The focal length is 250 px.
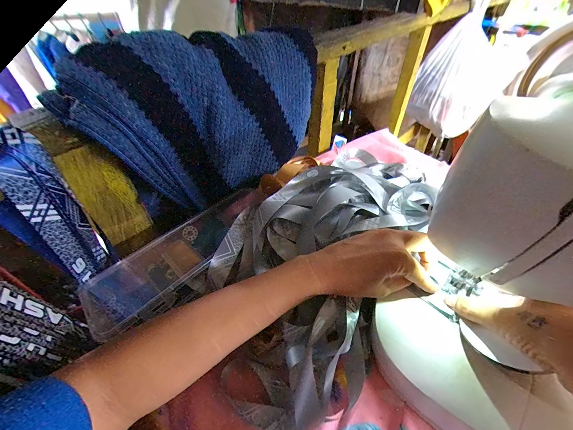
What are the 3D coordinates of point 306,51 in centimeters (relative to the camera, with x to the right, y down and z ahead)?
(2.9, -23.8, 36.3)

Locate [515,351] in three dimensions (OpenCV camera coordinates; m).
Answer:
(0.189, 0.113, 0.204)

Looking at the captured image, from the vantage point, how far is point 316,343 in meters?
0.260

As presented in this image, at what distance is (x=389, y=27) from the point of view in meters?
0.542

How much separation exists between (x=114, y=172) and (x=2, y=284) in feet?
0.502

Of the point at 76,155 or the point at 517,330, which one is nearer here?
the point at 517,330

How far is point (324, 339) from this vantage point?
264 millimetres

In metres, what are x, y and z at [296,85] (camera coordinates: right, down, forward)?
(0.015, -0.191, 0.366)

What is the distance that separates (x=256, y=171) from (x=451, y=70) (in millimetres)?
983

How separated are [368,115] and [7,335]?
2.086 metres

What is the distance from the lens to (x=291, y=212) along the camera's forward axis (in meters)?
0.318

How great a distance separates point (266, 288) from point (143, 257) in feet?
0.629

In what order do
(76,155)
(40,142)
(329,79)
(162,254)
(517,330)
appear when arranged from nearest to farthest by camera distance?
1. (517,330)
2. (40,142)
3. (76,155)
4. (162,254)
5. (329,79)

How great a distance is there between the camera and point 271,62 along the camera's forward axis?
333 millimetres

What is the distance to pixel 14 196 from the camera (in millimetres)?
212

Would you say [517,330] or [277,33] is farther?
[277,33]

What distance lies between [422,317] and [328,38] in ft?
1.528

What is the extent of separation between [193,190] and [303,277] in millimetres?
213

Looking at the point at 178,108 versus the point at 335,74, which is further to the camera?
the point at 335,74

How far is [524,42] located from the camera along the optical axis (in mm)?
1083

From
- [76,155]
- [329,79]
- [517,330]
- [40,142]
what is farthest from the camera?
[329,79]

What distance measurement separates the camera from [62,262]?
266 mm

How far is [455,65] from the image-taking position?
92.2cm
